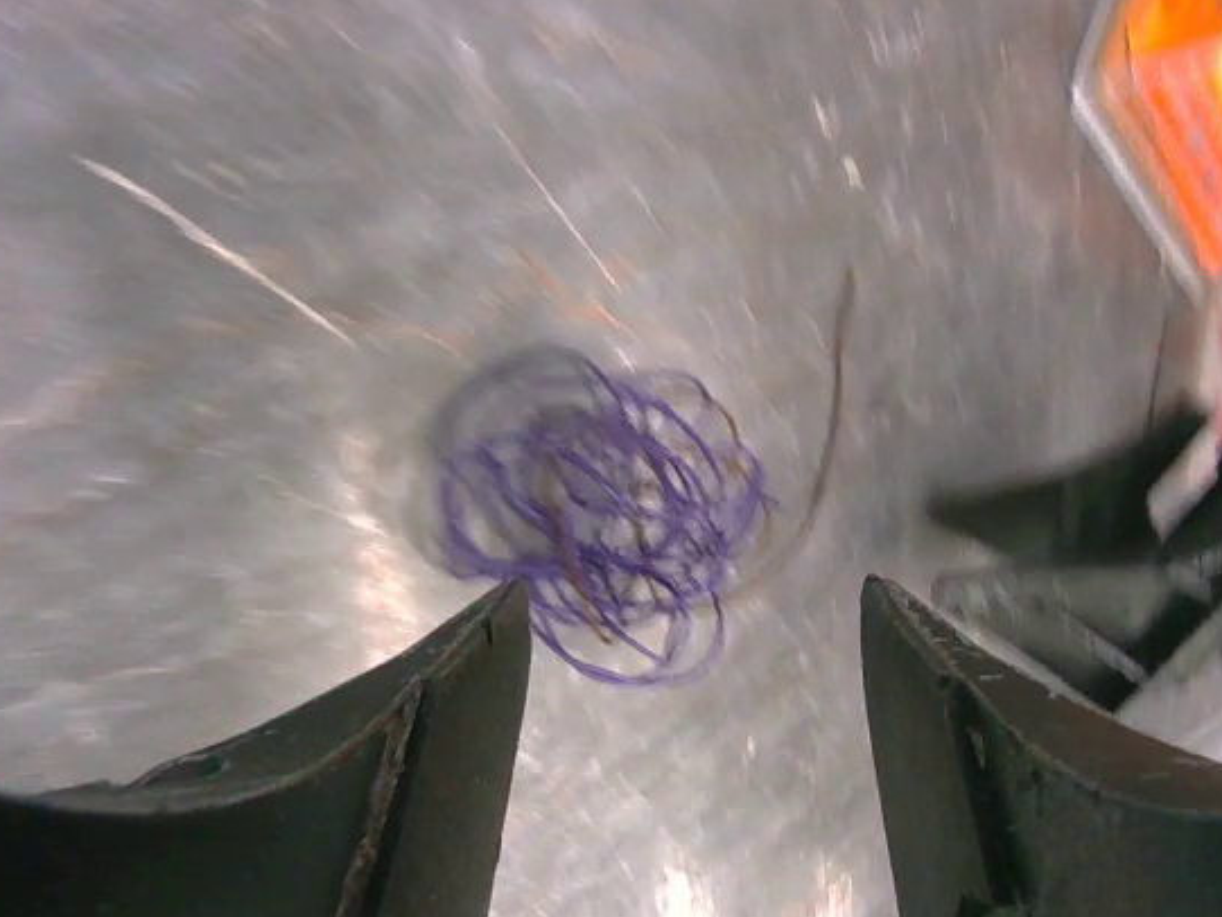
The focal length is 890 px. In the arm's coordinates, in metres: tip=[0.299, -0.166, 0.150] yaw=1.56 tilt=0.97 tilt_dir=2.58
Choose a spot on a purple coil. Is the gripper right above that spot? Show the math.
Purple coil: at (597, 488)
Spot straight below the gripper: (408, 520)
Gap right in the picture ~ 0.064 m
Gap up in the picture ~ 0.005 m
Picture right, in the arm's axes = (cos(yaw), sin(yaw)) = (cos(1.56), sin(1.56)) = (0.011, 1.000)
Picture up, in the arm's axes = (-sin(yaw), cos(yaw)) = (-1.000, 0.011)
Move = gap right * picture right + gap up * picture up = 0.064 * (0.011, 1.000) + 0.005 * (-1.000, 0.011) = (-0.004, 0.064) m
Goal = tip + move = (0.299, -0.166) + (-0.004, 0.064) = (0.295, -0.102) m
Distance to move = sqrt((-0.004)**2 + 0.064**2) = 0.064 m
Lined up (within 0.02 m)? 0.064 >= 0.02, so no
